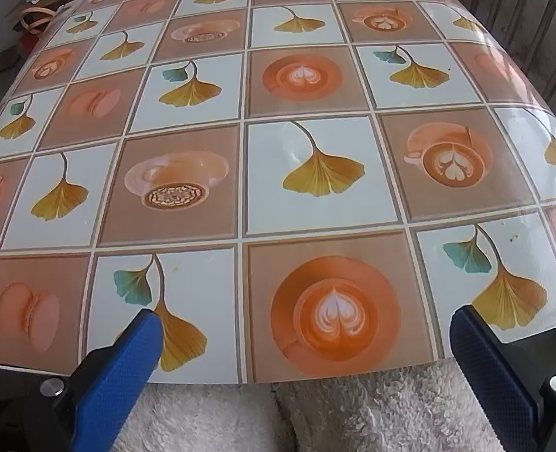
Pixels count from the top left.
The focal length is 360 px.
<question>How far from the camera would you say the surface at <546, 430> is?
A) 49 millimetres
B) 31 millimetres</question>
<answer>A</answer>
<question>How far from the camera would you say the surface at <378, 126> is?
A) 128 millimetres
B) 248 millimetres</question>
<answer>B</answer>
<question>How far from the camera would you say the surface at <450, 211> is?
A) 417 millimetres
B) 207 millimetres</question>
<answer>B</answer>
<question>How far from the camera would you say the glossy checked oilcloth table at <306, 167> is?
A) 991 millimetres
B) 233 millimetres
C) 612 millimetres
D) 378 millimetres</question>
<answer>B</answer>
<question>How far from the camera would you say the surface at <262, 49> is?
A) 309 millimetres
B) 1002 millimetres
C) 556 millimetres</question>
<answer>A</answer>
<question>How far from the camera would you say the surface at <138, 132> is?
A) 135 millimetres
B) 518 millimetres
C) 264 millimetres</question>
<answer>C</answer>
